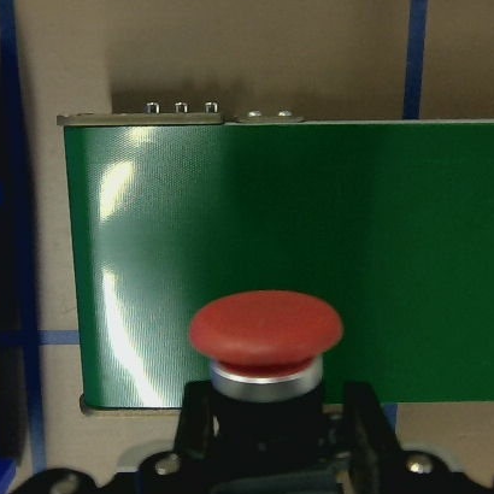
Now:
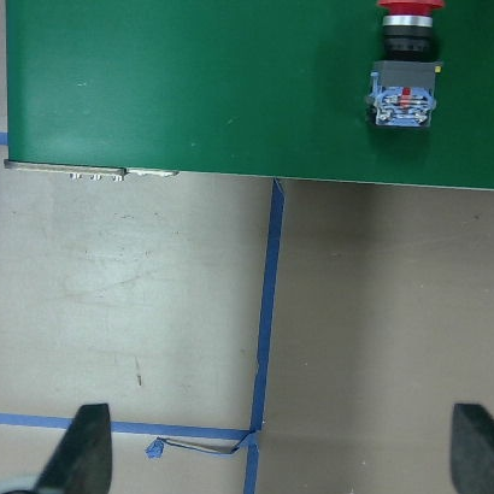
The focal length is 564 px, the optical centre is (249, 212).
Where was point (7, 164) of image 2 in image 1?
[85, 411]
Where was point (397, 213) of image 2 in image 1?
out of view
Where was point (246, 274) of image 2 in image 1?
hidden
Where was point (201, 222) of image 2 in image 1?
hidden
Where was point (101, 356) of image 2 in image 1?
out of view
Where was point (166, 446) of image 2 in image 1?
out of view
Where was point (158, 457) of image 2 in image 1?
out of view
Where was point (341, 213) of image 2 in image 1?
hidden
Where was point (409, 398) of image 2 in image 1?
out of view
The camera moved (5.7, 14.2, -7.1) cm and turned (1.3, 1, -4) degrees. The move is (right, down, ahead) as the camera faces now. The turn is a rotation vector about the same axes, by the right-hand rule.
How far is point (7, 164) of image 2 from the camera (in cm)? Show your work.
In image 1: (85, 411)
Lens distortion: small
With the camera's turn undone = (85, 411) rotated by (-1.3, -1, 4) degrees = (59, 414)
Shift in y = 414 - 164 = 250 px
Pixels from centre = 414 - 212 = 202 px
Depth = (focal length · move down - pixels from centre · move ahead) / shift = (564 · 14.2 - 202 · (-7.1)) / 250 = (8008.8 - (-1434.2)) / 250 = 9443 / 250 = 37.8 cm
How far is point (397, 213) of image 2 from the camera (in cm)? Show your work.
In image 1: out of view, so can't triangulate
Depth by eye ≈ 45.7 cm
